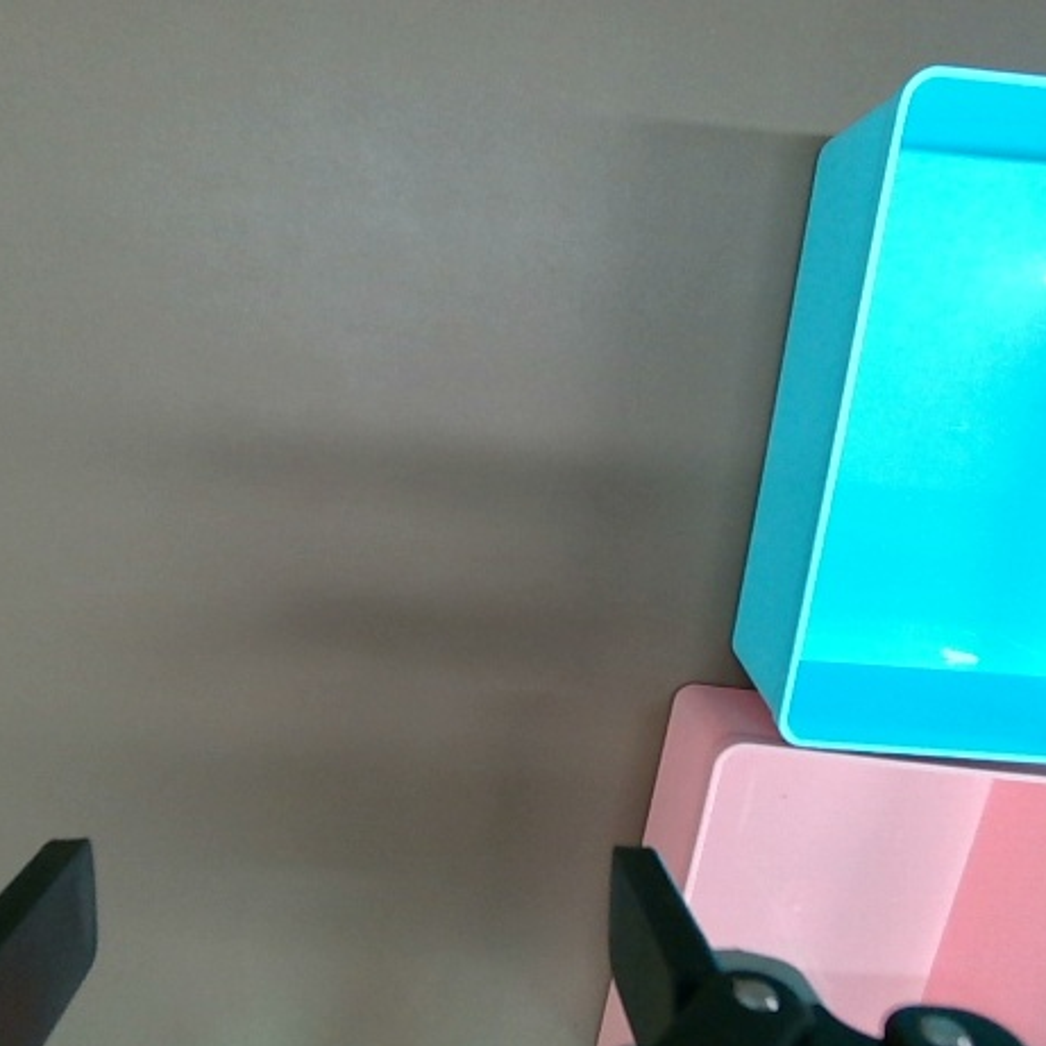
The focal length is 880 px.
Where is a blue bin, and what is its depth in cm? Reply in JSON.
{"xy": [940, 595], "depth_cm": 53.4}
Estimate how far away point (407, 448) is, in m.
0.511
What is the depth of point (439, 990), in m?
0.603
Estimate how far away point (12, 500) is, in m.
0.516
